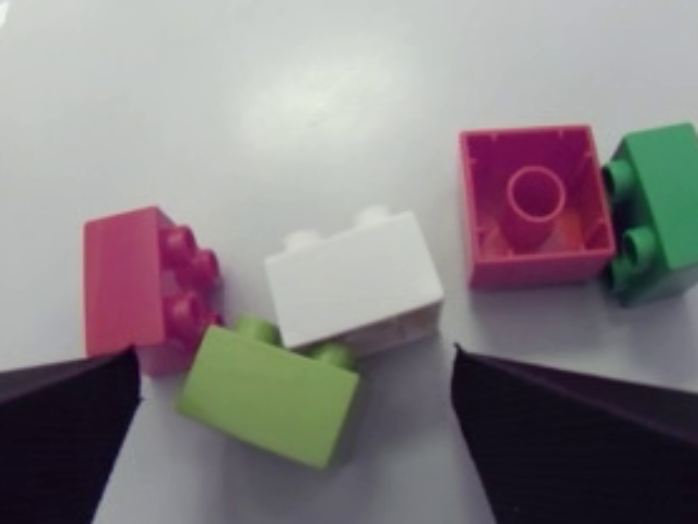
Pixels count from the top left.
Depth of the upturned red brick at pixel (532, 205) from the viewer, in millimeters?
124 mm

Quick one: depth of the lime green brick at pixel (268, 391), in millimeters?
103 mm

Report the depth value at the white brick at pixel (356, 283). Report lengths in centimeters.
10.8 cm

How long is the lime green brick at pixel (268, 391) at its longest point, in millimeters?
31 mm

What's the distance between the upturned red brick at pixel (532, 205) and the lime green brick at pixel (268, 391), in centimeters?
7.3 cm

